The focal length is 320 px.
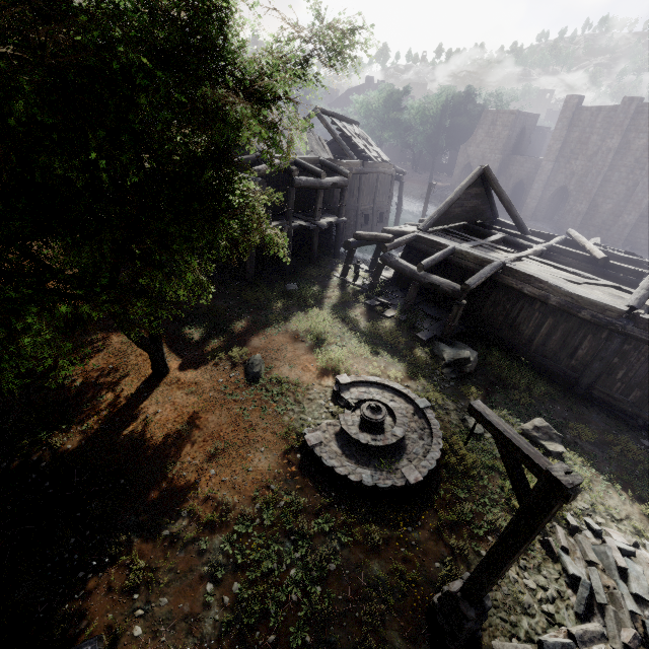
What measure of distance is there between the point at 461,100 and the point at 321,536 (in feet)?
179

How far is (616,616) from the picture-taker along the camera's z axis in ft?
21.5

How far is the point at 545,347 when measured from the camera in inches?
526

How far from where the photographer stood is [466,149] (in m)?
42.6

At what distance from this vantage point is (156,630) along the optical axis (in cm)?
581

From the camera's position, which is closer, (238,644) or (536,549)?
(238,644)

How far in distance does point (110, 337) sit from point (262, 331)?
566 centimetres

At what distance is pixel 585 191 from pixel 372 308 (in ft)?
108

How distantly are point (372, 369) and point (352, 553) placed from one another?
6.42 meters

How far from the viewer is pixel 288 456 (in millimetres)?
8961

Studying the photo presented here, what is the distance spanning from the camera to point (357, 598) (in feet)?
21.4

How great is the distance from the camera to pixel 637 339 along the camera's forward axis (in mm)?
11102

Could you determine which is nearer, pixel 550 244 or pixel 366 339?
pixel 366 339

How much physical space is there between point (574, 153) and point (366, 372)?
38196 millimetres

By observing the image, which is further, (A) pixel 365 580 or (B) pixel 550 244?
(B) pixel 550 244

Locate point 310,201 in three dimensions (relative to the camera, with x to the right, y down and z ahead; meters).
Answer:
(-0.88, -7.93, 20.89)

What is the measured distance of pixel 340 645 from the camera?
19.5 feet

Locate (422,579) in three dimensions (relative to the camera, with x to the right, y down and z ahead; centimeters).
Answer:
(210, 546, 695)

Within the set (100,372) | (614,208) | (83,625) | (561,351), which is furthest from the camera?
(614,208)

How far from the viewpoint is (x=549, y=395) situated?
12.4 metres

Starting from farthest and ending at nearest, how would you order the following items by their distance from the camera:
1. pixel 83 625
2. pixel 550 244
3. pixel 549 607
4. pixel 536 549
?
pixel 550 244, pixel 536 549, pixel 549 607, pixel 83 625

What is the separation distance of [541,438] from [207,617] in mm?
10248

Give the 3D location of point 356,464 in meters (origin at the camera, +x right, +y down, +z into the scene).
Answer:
(0.85, 3.75, 8.66)
